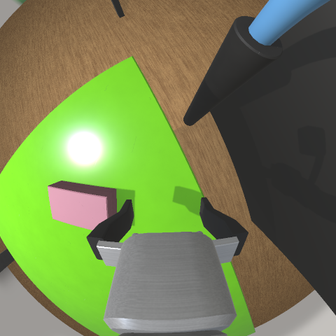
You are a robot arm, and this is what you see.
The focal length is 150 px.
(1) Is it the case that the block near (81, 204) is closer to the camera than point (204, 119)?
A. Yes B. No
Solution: A.
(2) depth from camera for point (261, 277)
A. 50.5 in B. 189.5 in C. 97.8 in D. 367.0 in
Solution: A.
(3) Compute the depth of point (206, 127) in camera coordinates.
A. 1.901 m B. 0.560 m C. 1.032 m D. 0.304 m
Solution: C.
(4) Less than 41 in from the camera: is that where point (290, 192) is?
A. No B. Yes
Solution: B.
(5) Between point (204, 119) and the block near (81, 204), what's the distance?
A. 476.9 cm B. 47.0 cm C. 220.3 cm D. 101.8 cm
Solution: D.
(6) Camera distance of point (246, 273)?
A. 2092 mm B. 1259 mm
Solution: B.
